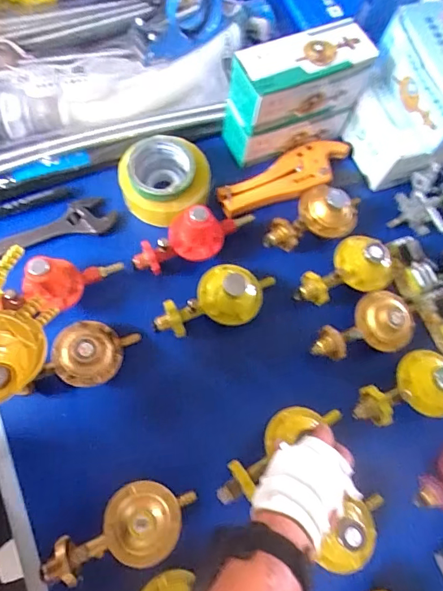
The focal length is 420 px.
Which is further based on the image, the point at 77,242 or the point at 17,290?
the point at 77,242

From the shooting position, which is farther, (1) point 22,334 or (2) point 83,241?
(2) point 83,241

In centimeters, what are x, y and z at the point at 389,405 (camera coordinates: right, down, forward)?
(20.6, 13.6, 51.9)

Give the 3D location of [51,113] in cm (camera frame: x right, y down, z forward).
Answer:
(-25.7, -27.5, 63.7)

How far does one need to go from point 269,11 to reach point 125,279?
0.60 metres

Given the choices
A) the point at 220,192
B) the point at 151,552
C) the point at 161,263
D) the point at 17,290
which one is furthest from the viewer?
the point at 220,192

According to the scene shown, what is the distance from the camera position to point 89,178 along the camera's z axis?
24.68 inches

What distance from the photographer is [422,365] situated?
0.55 m

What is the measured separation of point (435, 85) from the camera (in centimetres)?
54.6

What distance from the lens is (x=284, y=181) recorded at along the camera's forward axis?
64.9 centimetres

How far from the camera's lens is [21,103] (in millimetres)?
620

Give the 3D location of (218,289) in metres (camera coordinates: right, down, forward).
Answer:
(-0.004, -0.008, 0.554)

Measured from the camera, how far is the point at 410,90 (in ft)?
1.96

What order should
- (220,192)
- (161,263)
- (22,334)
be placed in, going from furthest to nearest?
1. (220,192)
2. (161,263)
3. (22,334)

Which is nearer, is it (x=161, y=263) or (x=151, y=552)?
(x=151, y=552)

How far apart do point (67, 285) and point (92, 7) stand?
536 millimetres

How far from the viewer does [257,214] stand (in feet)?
2.06

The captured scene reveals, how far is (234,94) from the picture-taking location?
2.016 feet

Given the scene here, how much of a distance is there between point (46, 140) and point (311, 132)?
40.7cm

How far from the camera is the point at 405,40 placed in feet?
1.87

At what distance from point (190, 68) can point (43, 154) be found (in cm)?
26.7

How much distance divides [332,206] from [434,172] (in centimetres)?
18.7

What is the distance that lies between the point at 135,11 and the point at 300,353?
2.175 feet
